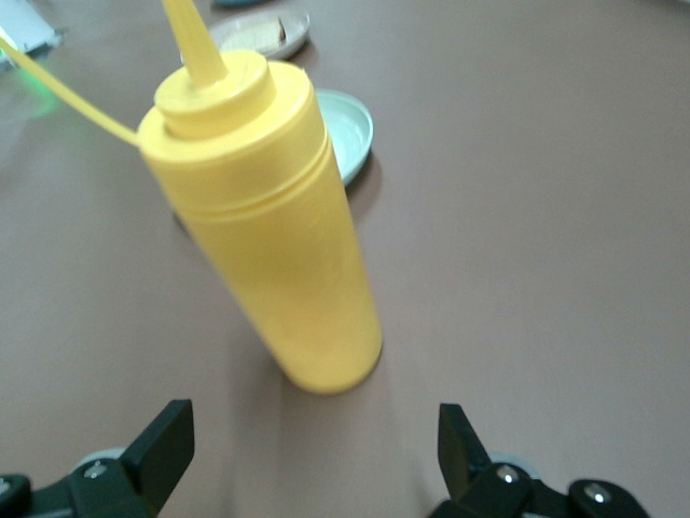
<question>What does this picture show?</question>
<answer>A yellow squeeze bottle on a plain grey-brown surface, seen from above a robot gripper's two black fingers, with some small dishes behind it.</answer>
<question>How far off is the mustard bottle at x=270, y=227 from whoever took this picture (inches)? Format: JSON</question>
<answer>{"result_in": 5.5}</answer>
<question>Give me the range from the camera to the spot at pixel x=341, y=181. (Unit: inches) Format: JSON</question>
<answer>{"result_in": 6.3}</answer>
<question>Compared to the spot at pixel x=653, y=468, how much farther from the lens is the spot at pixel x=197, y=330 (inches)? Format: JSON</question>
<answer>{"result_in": 4.2}</answer>
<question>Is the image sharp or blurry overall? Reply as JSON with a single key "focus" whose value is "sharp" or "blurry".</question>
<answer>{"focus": "blurry"}</answer>
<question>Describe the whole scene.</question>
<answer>A yellow squeeze bottle with a pointed nozzle and a strap on its cap stands in front of a gripper with two black fingers. Behind it on the grey-brown surface are a pale blue-green dish and a whitish dish with something pale on it. At the top left there is a light-coloured object with a green glow beside it.</answer>
